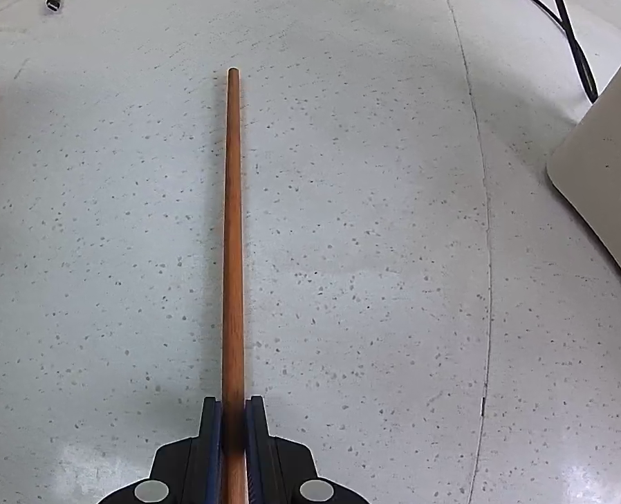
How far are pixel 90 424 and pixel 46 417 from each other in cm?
1.8

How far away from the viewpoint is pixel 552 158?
0.178 meters

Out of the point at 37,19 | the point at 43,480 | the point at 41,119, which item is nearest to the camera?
the point at 43,480

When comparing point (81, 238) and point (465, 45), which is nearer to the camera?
point (81, 238)

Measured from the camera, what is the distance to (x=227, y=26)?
212mm

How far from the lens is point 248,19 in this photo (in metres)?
0.216

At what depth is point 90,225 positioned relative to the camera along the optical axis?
0.151 meters

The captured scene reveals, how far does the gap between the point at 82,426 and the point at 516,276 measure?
0.173m

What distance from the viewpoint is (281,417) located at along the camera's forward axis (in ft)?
0.421

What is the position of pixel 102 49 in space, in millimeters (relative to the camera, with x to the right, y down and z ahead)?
(-110, -119, 201)

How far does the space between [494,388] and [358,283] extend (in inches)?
2.51

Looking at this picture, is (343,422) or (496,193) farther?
(496,193)

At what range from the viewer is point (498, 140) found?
0.192 metres

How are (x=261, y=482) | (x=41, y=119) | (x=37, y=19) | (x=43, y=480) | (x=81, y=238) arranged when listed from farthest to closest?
1. (x=37, y=19)
2. (x=41, y=119)
3. (x=81, y=238)
4. (x=43, y=480)
5. (x=261, y=482)

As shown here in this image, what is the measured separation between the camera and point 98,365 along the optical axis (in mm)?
128

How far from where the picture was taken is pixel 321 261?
15.3cm

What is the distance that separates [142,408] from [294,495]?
73 mm

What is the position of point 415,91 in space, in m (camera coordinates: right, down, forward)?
(0.055, -0.081, 0.199)

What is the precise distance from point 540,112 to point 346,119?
12.1 cm

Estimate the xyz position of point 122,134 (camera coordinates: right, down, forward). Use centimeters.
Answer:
(-8.1, -5.5, 17.2)

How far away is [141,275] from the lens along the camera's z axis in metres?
0.144

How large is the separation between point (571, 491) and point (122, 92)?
0.265 meters

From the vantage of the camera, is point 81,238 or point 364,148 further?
point 364,148
